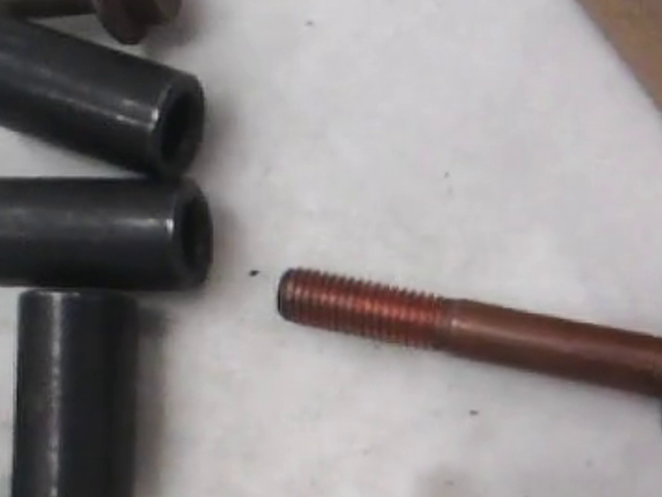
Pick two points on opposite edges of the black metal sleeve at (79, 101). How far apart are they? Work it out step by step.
True span ≈ 1.7 cm
Opposite edges: (65, 146), (98, 46)
Apparent span = sqrt((98 - 65)^2 + (146 - 46)^2) = 105 px
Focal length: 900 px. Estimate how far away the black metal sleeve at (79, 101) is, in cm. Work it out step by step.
Distance from the camera = focal length * true span / apparent span = 900 * 1.7 / 105 = 14.6 cm
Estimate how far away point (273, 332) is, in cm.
15.5
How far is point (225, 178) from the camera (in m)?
0.157
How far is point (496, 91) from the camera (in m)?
0.156
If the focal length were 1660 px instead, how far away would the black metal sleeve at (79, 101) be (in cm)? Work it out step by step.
Distance from the camera = focal length * true span / apparent span = 1660 * 1.7 / 105 = 26.9 cm
